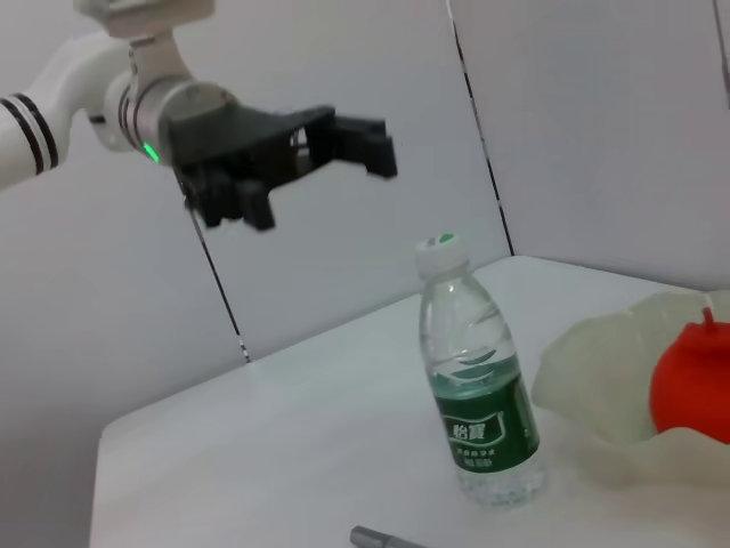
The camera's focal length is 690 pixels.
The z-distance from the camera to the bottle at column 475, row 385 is 426 millimetres.
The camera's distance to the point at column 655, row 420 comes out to 459 millimetres.
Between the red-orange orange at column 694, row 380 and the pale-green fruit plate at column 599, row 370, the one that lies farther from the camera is the pale-green fruit plate.
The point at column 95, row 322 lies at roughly 835 millimetres from the camera.
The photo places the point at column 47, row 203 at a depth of 798 millimetres.
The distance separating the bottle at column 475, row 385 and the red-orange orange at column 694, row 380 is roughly 137 millimetres.
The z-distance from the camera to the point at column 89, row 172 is 807 millimetres.
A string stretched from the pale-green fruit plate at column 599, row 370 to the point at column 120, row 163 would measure 588 millimetres.
